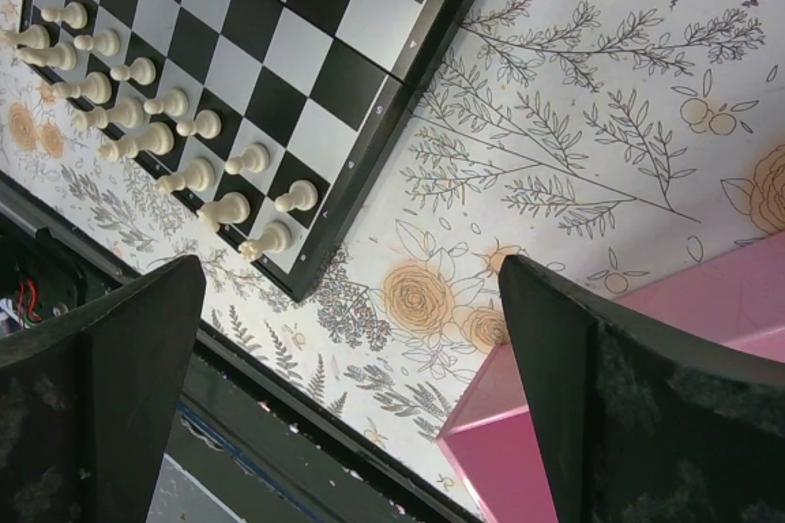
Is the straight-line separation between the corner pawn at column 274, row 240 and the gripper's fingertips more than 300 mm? nope
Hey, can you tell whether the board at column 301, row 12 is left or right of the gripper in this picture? left
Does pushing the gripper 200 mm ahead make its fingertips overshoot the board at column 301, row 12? yep
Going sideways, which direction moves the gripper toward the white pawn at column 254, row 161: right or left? left
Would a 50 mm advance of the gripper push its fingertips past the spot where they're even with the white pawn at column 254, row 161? nope
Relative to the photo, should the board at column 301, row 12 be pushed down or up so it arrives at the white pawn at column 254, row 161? down
